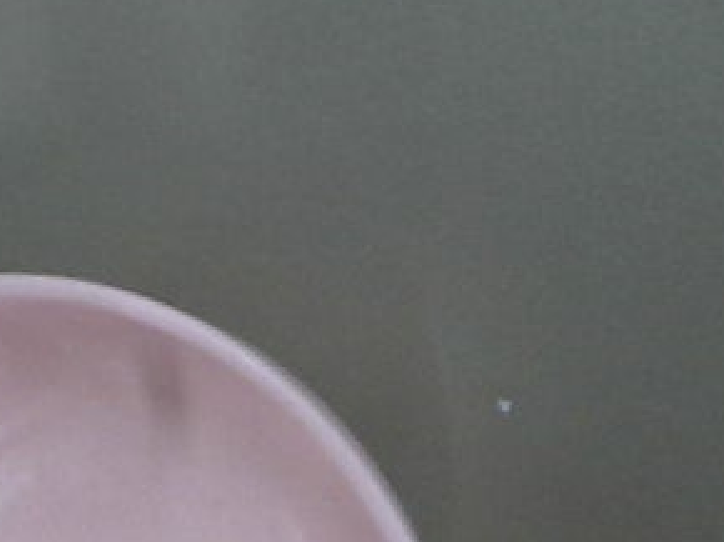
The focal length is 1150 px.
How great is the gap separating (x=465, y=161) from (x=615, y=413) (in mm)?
53

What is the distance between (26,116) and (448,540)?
4.61 inches

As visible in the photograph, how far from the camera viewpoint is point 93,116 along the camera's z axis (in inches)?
9.01

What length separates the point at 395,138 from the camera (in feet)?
0.715

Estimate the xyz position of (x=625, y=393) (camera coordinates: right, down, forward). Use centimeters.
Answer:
(4.7, 2.2, 21.3)

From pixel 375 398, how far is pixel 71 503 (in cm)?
6.3

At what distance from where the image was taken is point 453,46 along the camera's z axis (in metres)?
0.215

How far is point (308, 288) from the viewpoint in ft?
0.730

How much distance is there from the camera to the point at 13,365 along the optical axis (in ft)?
0.706

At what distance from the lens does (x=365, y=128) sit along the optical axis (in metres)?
0.219

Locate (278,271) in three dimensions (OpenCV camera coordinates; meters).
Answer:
(-0.016, 0.000, 0.223)

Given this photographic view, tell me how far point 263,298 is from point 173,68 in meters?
0.049

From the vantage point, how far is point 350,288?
221mm

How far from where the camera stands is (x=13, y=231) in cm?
23.3

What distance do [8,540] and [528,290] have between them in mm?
112

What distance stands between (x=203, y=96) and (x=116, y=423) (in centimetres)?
6.5

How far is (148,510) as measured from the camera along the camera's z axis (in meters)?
0.227

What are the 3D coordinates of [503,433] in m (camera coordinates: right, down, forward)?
(0.026, 0.029, 0.217)
